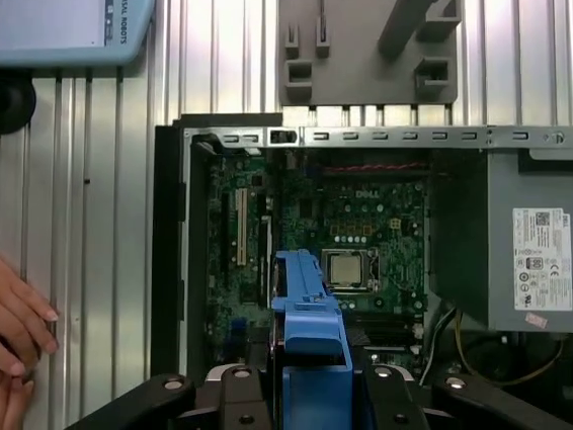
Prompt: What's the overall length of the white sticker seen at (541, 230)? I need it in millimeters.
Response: 78 mm.

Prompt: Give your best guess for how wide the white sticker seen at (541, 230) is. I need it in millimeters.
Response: 42 mm.

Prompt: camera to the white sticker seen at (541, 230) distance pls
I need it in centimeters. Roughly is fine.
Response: 30 cm.

